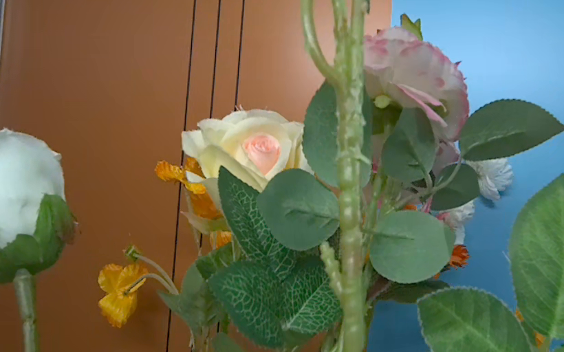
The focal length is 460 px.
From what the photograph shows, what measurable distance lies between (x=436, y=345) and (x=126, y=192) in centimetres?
61.3

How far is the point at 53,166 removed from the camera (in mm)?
224

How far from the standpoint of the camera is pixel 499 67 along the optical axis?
522 millimetres

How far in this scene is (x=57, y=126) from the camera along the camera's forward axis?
2.453 feet

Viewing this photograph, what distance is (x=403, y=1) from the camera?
57.0cm

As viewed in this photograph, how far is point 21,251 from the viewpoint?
20.6 cm

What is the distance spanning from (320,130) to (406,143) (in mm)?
41

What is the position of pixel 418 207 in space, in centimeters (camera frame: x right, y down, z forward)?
(6.9, 1.5, 22.3)

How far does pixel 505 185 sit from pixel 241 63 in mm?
373

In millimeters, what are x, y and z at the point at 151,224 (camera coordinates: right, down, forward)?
(-174, 64, 682)

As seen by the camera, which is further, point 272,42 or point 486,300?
point 272,42

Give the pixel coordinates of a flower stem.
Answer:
(351, 222)

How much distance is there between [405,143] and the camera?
0.662 ft

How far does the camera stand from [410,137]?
201mm

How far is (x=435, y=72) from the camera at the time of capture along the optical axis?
214 millimetres

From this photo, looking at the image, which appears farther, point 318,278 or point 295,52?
point 295,52

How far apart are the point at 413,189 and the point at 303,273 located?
0.075 metres

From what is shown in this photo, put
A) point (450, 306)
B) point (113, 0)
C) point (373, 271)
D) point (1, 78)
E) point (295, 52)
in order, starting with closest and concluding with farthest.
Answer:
point (450, 306) → point (373, 271) → point (295, 52) → point (113, 0) → point (1, 78)
